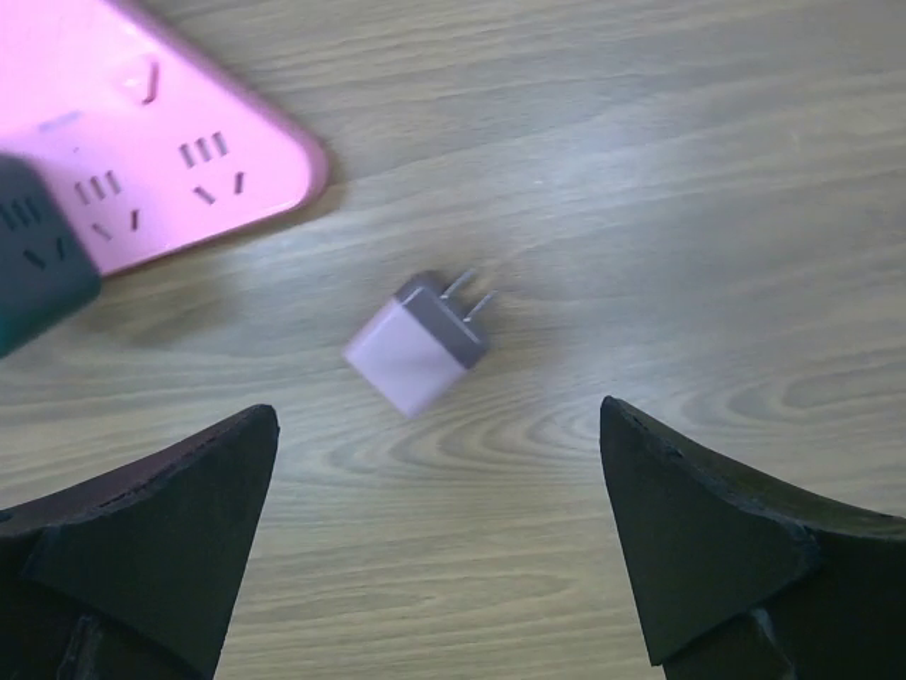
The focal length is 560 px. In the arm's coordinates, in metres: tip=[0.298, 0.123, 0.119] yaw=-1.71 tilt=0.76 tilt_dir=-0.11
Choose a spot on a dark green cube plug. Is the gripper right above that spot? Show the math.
Dark green cube plug: at (48, 275)
Going straight down, the gripper lands at: (448, 373)
Offset right in the image ≈ -0.131 m
Offset up in the image ≈ 0.039 m
Image right, in the arm's axes = (cos(yaw), sin(yaw)) = (cos(-1.71), sin(-1.71)) = (-0.139, -0.990)
Image up, in the arm's axes = (-sin(yaw), cos(yaw)) = (0.990, -0.139)
Move = offset right × image right + offset up × image up = -0.131 × (-0.139, -0.990) + 0.039 × (0.990, -0.139) = (0.057, 0.124) m
Target = tip + move = (0.298, 0.123) + (0.057, 0.124) = (0.355, 0.247) m
Distance to move = √(0.057² + 0.124²) = 0.136 m
Lined up (within 0.02 m)? 0.136 ≥ 0.02, so no
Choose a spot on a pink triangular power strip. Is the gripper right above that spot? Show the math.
Pink triangular power strip: at (162, 156)
Going straight down, the gripper lands at: (448, 373)
Offset right in the image ≈ -0.098 m
Offset up in the image ≈ 0.080 m
Image right, in the arm's axes = (cos(yaw), sin(yaw)) = (cos(-1.71), sin(-1.71)) = (-0.139, -0.990)
Image up, in the arm's axes = (-sin(yaw), cos(yaw)) = (0.990, -0.139)
Move = offset right × image right + offset up × image up = -0.098 × (-0.139, -0.990) + 0.080 × (0.990, -0.139) = (0.093, 0.086) m
Target = tip + move = (0.298, 0.123) + (0.093, 0.086) = (0.391, 0.209) m
Distance to move = √(0.093² + 0.086²) = 0.127 m
Lined up (within 0.02 m)? 0.127 ≥ 0.02, so no
